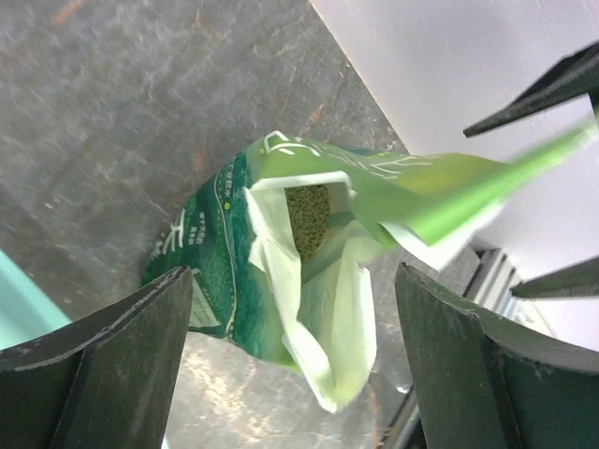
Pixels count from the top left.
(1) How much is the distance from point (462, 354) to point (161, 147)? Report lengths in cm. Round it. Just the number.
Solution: 35
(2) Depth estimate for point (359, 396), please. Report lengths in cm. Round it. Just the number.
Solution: 45
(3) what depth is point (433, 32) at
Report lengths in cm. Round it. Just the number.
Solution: 49
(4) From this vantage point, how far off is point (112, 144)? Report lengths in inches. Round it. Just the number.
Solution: 14
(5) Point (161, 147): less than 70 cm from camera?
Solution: yes
